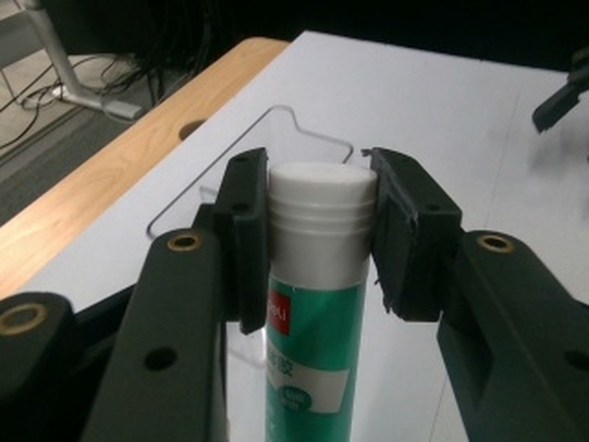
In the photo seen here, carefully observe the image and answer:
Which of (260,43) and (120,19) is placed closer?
(260,43)

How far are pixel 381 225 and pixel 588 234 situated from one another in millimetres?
296

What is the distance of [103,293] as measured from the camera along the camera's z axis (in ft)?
0.96

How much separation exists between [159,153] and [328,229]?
38.2 centimetres

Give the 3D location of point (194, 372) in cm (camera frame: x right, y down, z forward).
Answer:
(-1.3, 2.0, 5.1)

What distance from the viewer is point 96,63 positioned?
6.261 ft

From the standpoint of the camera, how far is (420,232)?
0.264 ft

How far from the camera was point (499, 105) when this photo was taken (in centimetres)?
43.6

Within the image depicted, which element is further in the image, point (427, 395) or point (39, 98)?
point (39, 98)

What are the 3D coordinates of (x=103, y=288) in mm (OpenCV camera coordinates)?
(-143, 50, 297)

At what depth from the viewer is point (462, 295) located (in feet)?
0.25

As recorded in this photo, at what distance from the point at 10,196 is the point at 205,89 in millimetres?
1143

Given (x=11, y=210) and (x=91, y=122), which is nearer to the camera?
(x=11, y=210)

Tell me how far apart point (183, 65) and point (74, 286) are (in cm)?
166.3

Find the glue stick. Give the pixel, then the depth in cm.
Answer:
(319, 240), 10.0 cm

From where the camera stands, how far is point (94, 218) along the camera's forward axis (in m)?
0.38

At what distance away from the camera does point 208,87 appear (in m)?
0.53

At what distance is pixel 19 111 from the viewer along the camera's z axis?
167.2 cm
